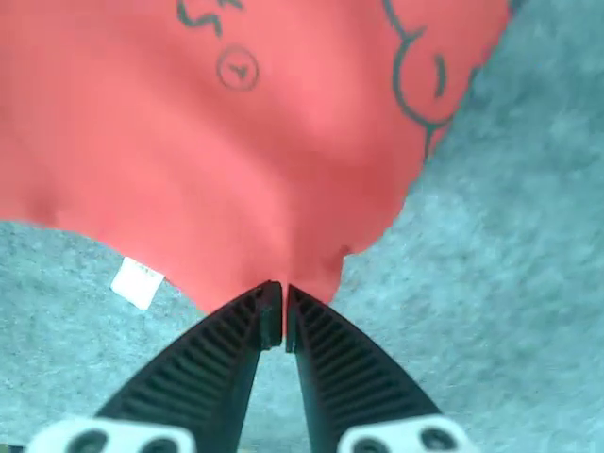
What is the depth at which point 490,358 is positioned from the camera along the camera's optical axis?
20.5 cm

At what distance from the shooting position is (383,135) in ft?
0.46

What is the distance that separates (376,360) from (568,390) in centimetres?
17.5

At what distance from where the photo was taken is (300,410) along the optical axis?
23.3 centimetres

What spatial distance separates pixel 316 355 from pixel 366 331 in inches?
4.11

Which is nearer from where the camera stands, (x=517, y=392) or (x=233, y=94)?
(x=233, y=94)

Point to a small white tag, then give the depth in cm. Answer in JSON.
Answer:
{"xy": [138, 281], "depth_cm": 19.0}

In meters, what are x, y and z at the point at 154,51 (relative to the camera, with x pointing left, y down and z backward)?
(0.047, -0.053, -0.129)

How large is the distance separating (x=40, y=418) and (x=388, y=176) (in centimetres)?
24.4

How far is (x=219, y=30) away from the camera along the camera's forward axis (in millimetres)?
127

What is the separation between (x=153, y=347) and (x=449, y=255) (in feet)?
0.49

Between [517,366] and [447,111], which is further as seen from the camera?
[517,366]

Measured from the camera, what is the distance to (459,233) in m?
0.17

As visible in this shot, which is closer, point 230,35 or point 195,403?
point 195,403

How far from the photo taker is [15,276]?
0.19m

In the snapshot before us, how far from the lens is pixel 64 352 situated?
218 mm

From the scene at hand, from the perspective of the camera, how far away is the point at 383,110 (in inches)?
5.35

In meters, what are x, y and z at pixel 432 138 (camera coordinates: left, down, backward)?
(-0.042, -0.030, -0.146)
